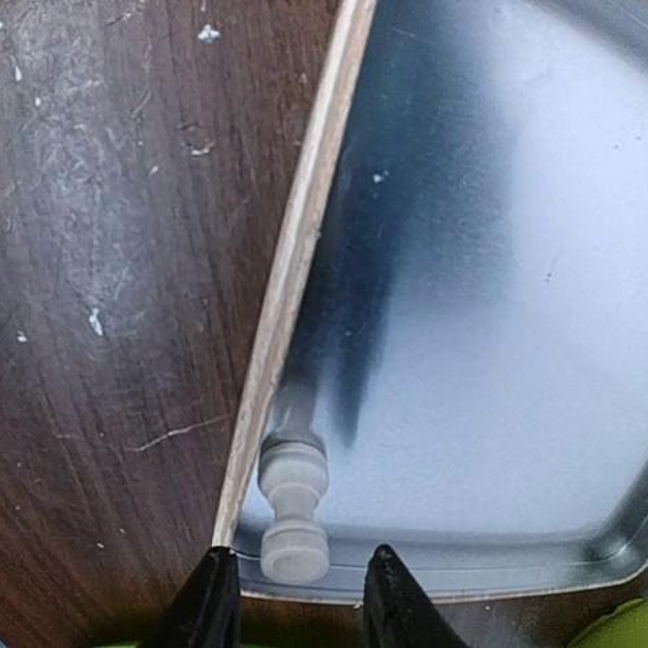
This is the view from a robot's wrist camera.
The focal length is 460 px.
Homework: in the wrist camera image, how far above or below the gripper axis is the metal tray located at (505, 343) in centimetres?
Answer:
4.1 up
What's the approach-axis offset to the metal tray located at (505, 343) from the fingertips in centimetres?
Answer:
2.8
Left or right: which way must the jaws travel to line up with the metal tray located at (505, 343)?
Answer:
right
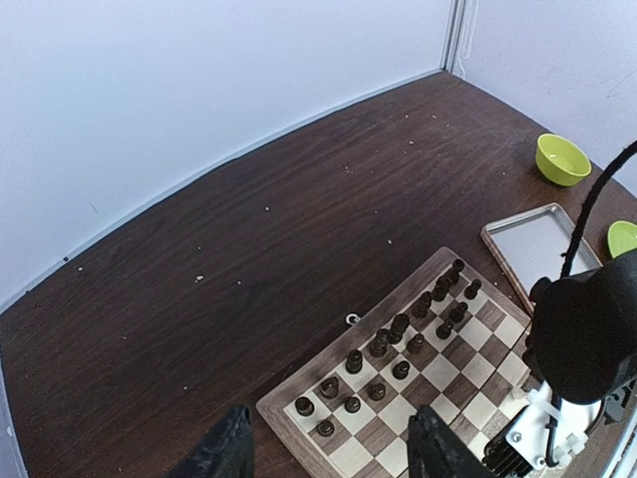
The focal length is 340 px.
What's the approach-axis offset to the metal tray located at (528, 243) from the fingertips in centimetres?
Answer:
33.6
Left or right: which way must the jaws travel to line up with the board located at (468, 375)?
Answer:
right
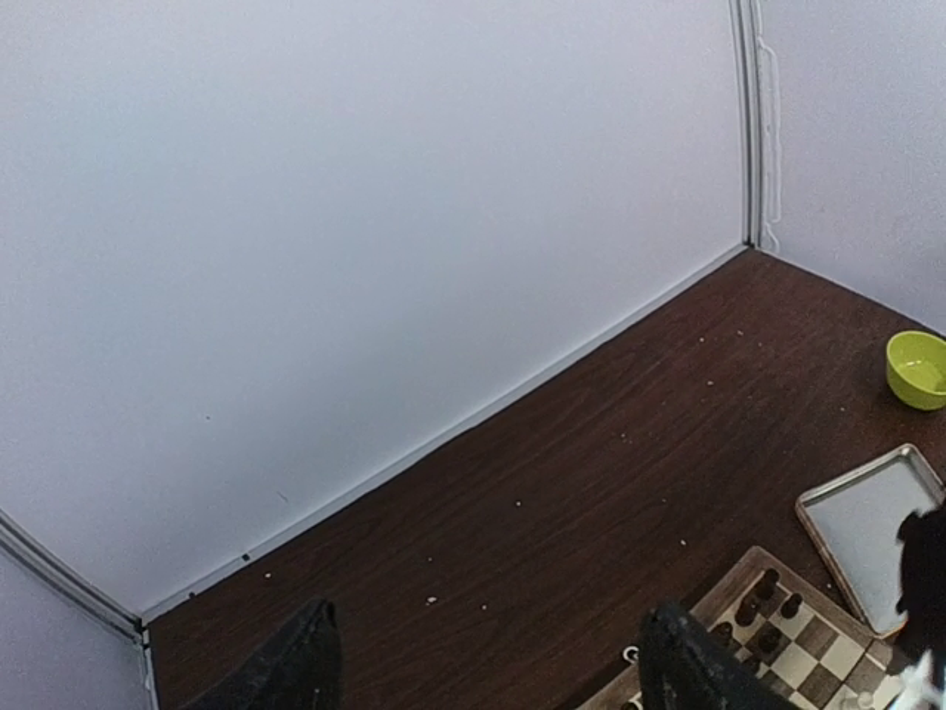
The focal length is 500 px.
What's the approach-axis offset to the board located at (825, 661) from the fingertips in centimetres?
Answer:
10.4
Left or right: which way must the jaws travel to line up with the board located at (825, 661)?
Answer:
right
